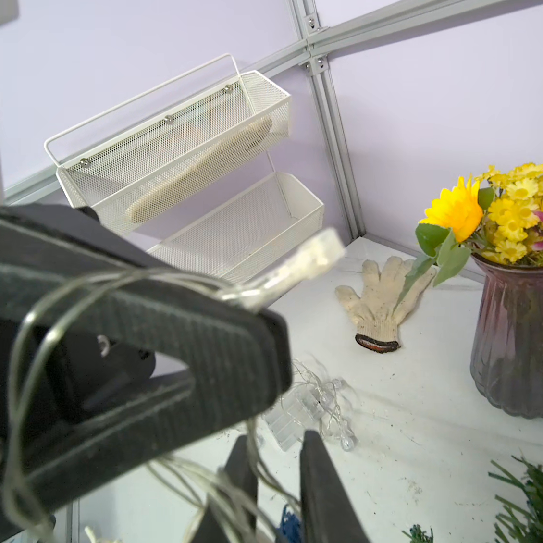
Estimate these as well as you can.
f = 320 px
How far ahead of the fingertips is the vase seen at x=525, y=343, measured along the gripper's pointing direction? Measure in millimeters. about 200 mm
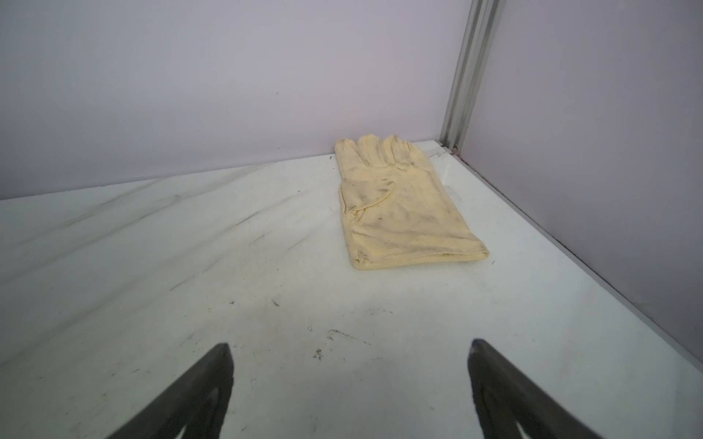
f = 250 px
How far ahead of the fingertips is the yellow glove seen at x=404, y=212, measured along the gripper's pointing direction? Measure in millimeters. about 191 mm
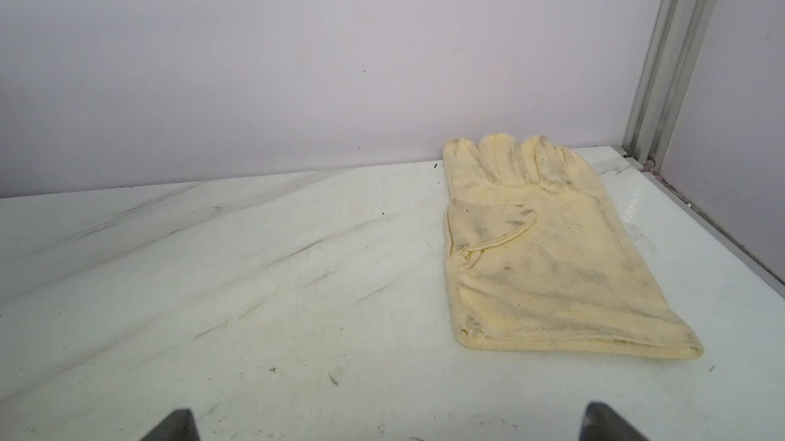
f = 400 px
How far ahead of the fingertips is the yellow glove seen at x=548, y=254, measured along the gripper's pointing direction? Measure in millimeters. about 175 mm
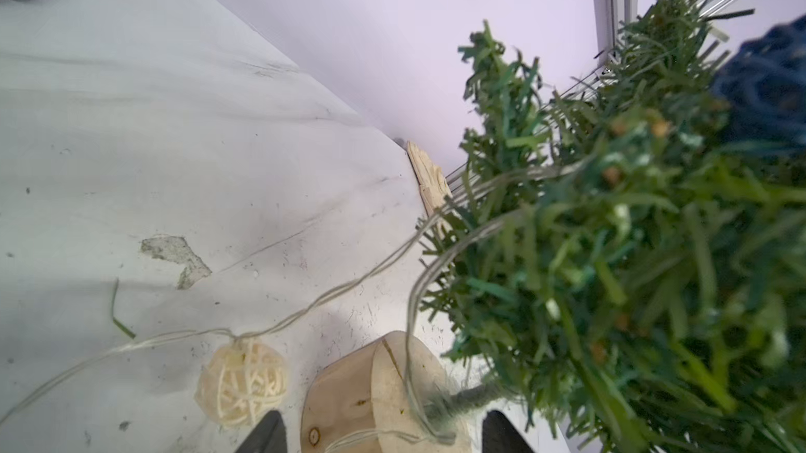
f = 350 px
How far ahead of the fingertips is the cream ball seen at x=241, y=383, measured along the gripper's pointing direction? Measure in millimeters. about 25 mm
